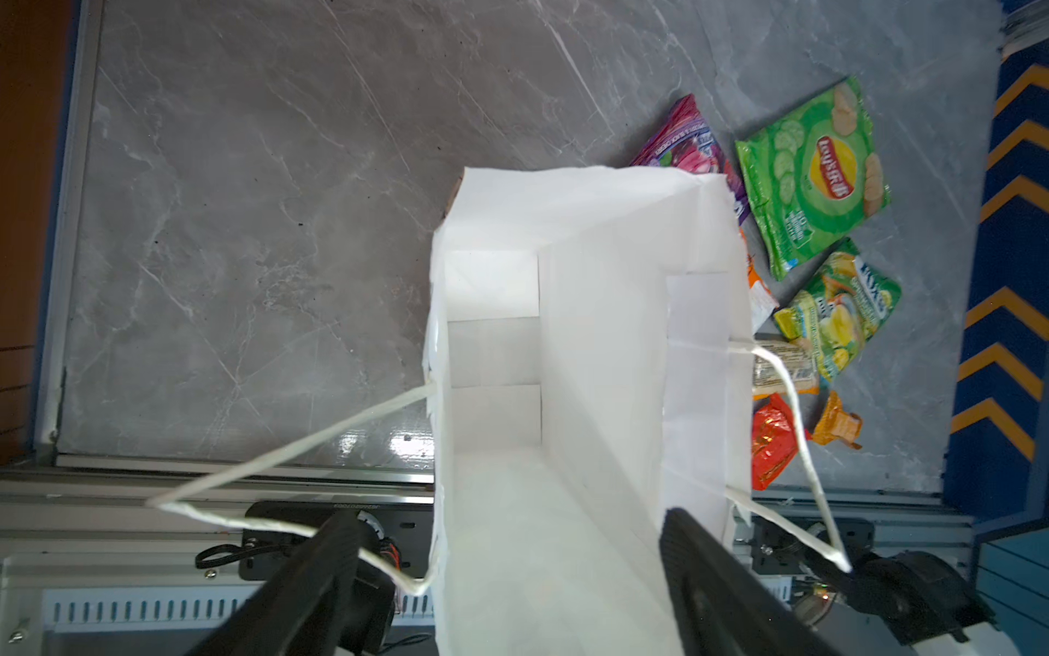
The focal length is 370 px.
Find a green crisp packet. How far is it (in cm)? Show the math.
Position in the image: (810, 165)
Edge pixels: (781, 119), (846, 233)
Apparent span = sqrt((846 - 781)**2 + (233 - 119)**2) = 131 px
True span ~ 17.1 cm
Distance from the camera = focal length * true span / apparent span = 370 * 17.1 / 131 = 48.3 cm
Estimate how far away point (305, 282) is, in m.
0.368
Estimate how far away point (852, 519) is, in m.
0.523
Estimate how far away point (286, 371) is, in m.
0.367
